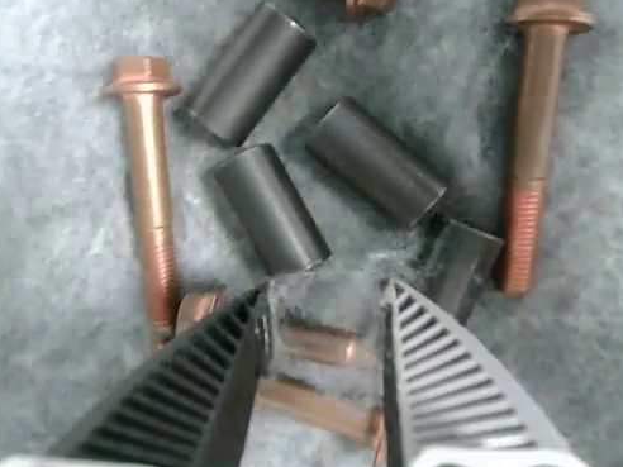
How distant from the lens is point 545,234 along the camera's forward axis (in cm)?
14.5

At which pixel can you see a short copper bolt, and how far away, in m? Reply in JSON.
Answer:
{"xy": [314, 346], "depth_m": 0.122}

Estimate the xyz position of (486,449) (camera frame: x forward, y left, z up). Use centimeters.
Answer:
(7.9, -2.4, -2.9)

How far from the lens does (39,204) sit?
0.163 meters

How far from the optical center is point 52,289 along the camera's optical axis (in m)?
0.165

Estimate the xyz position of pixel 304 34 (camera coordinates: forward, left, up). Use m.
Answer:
(0.137, 0.002, 0.048)

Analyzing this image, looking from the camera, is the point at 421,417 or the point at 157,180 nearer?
the point at 421,417

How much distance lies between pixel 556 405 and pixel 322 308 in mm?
71

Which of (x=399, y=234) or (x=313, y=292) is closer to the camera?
(x=313, y=292)

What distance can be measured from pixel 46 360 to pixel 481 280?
0.125 metres

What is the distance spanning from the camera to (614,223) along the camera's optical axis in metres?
0.142

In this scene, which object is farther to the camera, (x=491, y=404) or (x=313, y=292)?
(x=313, y=292)

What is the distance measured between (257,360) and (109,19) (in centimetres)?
10.3

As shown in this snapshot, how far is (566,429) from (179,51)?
0.142m

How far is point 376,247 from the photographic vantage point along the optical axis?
0.151 metres

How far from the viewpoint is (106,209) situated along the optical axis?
0.527 feet

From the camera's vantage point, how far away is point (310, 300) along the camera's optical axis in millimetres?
121

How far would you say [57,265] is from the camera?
6.46 inches
